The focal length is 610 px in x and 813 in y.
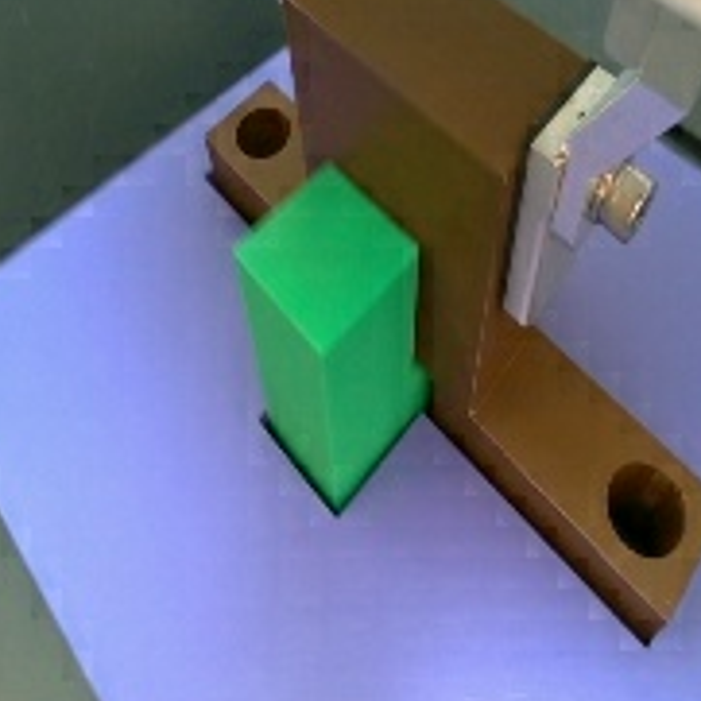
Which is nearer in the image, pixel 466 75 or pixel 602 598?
pixel 466 75

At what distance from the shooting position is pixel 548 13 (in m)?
0.330

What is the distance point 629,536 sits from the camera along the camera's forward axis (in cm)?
17.6

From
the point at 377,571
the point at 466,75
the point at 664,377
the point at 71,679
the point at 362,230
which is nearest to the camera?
the point at 466,75

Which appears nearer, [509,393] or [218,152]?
[509,393]

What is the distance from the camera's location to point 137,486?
0.172 metres

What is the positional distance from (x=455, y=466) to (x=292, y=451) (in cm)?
4.7

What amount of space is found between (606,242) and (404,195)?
0.354 ft

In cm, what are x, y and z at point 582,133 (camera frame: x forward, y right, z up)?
(9.9, 4.0, 2.8)

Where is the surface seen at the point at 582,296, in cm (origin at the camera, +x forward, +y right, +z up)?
(19.4, 7.7, 1.3)

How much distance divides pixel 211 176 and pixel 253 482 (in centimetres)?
9.5

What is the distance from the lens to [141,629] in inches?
6.15

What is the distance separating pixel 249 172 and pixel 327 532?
0.093 meters

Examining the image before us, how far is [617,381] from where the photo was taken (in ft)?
0.591

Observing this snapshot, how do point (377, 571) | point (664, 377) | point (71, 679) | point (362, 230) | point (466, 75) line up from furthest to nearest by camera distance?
point (71, 679), point (664, 377), point (377, 571), point (362, 230), point (466, 75)

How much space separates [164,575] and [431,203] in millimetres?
100

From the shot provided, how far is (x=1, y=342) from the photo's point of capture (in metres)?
0.195

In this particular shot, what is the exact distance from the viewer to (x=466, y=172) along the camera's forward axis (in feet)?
0.357

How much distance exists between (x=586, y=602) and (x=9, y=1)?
27.2cm

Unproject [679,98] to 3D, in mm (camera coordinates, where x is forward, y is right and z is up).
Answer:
(88, 51, 29)

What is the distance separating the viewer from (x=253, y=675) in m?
0.150

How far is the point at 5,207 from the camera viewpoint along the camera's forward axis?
0.273 metres
